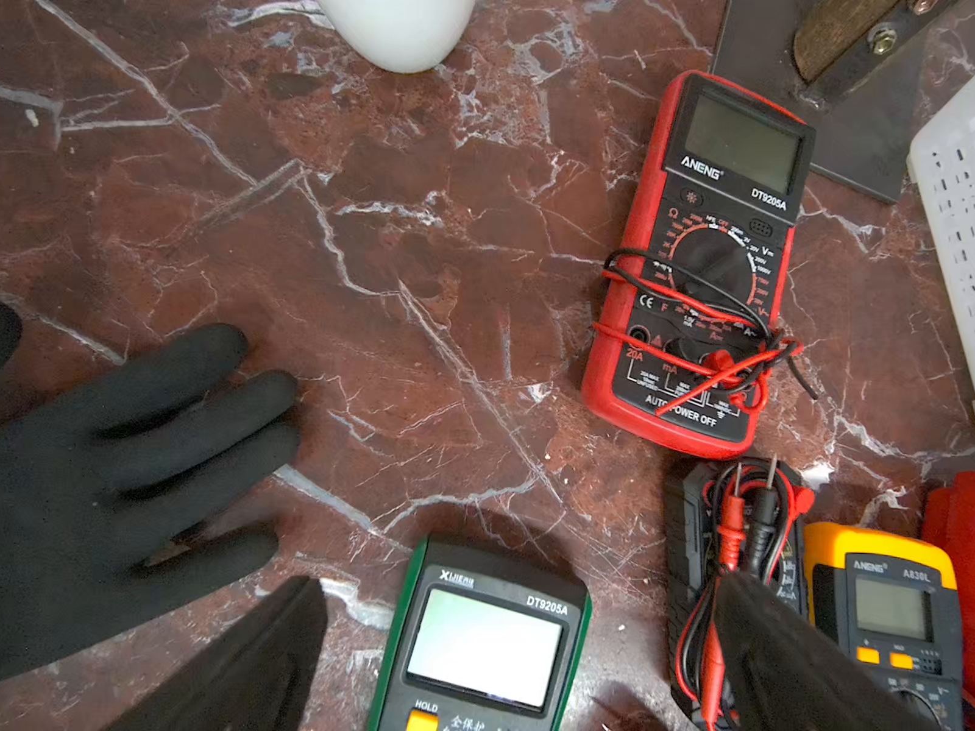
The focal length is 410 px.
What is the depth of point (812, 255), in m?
0.257
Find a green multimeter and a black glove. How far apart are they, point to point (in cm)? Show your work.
Green multimeter: at (485, 639), depth ≈ 18.2 cm
Black glove: at (94, 474), depth ≈ 16.3 cm
Gap across the image ≈ 17.1 cm
Depth gap = 18.2 - 16.3 = 1.9 cm
Total distance = √(gap across the image² + depth gap²) = √(17.1² + 1.9²) = 17.2 cm
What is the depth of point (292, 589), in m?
0.087
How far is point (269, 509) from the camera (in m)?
0.198
